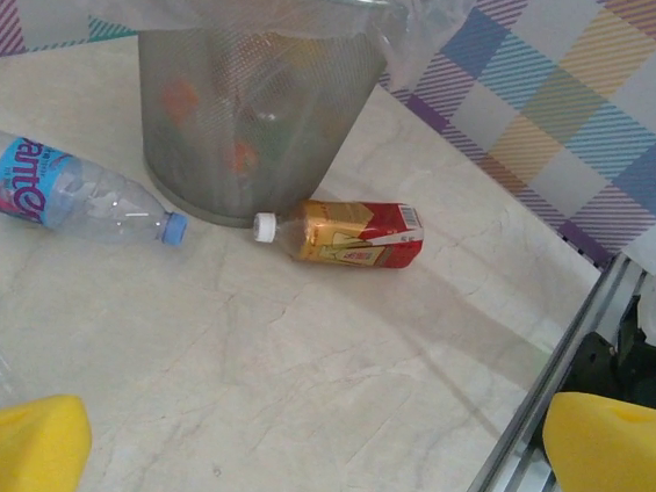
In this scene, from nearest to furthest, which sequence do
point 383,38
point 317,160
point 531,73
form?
point 383,38 < point 317,160 < point 531,73

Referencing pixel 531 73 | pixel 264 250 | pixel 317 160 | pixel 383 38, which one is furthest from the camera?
pixel 531 73

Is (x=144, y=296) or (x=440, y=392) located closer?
(x=144, y=296)

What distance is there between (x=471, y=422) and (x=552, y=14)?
0.57 meters

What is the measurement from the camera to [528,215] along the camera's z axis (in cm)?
71.1

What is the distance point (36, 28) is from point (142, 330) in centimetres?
43.7

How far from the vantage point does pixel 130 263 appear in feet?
1.43

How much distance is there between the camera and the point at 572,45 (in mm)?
657

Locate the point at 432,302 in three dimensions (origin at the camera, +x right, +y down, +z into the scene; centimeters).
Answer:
(12.1, 6.6, 53.6)

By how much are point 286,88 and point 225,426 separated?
0.921ft

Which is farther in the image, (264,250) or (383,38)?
(264,250)

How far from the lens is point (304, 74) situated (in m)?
0.35

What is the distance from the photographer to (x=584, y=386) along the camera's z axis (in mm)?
489

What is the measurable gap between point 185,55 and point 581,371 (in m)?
0.51

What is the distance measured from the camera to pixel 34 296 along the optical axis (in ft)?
1.26

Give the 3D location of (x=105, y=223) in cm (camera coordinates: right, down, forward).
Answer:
(-20.6, -2.1, 41.2)

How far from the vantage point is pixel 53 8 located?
1.840 feet

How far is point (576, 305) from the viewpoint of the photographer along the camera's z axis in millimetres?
621

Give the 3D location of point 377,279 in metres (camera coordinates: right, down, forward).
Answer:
(0.057, 0.038, 0.530)

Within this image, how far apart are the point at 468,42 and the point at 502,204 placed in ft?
0.90

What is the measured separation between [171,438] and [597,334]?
0.50 meters

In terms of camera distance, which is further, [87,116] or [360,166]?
[360,166]

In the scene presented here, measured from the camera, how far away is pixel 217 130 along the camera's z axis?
39.5 cm
